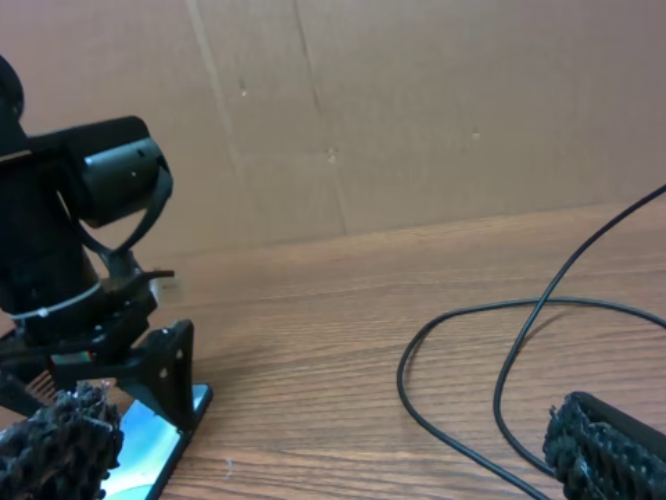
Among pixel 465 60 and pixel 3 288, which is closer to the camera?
pixel 3 288

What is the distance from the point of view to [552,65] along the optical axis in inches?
19.94

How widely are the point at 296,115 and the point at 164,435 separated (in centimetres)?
41.9

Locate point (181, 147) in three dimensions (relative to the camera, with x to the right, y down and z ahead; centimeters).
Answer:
(-22.3, -15.0, 66.6)

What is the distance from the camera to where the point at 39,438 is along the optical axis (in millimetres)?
71

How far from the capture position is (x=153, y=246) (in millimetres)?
756

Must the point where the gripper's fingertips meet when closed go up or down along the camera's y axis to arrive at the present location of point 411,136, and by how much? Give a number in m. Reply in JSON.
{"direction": "up", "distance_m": 0.181}

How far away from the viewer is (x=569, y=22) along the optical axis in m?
0.485

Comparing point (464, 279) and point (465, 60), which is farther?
point (465, 60)

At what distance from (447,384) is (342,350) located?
0.107m

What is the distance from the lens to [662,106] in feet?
1.629

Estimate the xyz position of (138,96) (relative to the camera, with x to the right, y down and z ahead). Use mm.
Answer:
(-279, -220, 648)

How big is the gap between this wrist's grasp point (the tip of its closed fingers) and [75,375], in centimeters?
25.9

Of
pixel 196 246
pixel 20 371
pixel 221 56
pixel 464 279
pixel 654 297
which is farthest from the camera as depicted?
pixel 196 246

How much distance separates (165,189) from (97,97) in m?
0.443

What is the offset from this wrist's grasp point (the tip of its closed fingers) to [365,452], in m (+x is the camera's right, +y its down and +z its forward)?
(0.021, 0.105, 0.216)

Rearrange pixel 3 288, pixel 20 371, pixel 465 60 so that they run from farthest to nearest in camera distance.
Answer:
pixel 465 60
pixel 20 371
pixel 3 288

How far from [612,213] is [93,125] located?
543mm

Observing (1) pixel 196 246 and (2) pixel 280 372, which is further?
(1) pixel 196 246

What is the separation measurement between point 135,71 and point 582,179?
0.615 m

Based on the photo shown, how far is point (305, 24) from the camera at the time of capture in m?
0.554

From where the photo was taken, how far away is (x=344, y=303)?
0.491m

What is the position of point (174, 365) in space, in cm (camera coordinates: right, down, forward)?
(-11.5, 8.4, 32.9)

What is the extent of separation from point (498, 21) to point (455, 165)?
0.565 feet

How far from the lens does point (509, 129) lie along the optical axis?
1.795 ft

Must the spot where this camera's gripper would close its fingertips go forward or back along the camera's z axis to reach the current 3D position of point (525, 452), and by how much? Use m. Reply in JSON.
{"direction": "forward", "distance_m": 0.184}

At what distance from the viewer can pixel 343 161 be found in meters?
0.617
